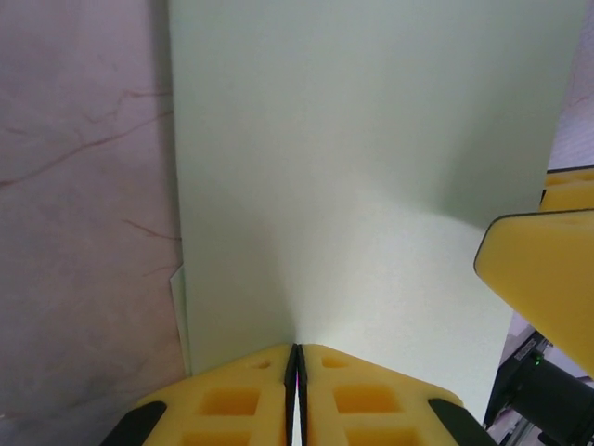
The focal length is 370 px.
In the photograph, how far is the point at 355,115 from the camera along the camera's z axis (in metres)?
0.07

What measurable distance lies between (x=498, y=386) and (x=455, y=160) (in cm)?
34.8

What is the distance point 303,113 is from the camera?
62 millimetres

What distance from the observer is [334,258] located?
82 millimetres

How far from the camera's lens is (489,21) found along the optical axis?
8.1cm

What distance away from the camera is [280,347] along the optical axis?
8.3 centimetres

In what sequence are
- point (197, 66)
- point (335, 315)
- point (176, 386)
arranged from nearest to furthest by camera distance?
point (197, 66) → point (176, 386) → point (335, 315)

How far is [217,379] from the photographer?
2.77 inches

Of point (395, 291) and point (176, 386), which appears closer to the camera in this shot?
point (176, 386)

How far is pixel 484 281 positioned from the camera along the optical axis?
8.6 centimetres

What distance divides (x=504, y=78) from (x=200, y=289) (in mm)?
87

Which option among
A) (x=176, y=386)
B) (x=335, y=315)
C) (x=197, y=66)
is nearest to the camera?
(x=197, y=66)

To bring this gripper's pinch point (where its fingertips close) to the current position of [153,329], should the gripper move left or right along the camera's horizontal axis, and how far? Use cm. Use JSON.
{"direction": "left", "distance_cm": 2.4}

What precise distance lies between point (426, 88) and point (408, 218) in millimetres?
31

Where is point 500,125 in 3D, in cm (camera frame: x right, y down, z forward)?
(5.4, -2.5, 9.3)

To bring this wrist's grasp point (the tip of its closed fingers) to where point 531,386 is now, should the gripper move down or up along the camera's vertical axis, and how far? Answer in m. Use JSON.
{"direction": "down", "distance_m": 0.122}

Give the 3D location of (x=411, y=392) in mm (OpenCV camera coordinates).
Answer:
(21, 30, 65)

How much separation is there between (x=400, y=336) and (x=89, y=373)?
0.257ft

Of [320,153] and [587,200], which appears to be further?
[587,200]

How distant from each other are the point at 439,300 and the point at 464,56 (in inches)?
2.62

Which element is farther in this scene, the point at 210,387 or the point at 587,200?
the point at 587,200

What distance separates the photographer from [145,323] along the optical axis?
60mm

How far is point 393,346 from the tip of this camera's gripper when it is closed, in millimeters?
30

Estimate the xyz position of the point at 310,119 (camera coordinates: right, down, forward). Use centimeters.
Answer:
(0.3, -1.8, 6.3)

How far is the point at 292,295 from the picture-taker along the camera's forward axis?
0.259 feet

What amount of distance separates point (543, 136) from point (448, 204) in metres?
0.03

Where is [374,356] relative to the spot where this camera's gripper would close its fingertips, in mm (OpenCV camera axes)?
(22, 1, 7)
